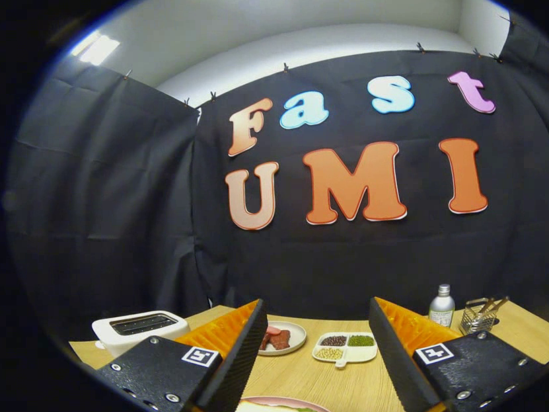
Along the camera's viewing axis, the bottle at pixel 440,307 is 0.31 m out.
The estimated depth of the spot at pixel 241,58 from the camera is 1.36 m.
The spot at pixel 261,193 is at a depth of 0.97 m.
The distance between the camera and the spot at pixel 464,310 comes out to 0.34 m.
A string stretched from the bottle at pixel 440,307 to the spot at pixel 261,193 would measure 0.83 m.
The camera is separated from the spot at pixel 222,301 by 1.09 m.
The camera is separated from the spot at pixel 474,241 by 0.47 m.
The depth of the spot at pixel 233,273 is 1.05 m.
